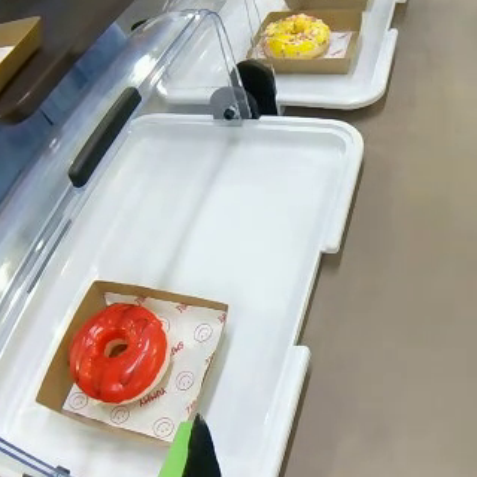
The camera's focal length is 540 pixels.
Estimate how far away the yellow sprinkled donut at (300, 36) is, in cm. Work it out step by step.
Physical span: about 9.0 cm
Edge pixels: (264, 35), (330, 35)
Apparent span = 330 - 264 = 66 px
Distance = focal length * physical span / apparent span = 540 * 9.0 / 66 = 73.6 cm
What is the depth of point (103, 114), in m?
0.36
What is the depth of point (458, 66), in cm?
67.9
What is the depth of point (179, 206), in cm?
56.5
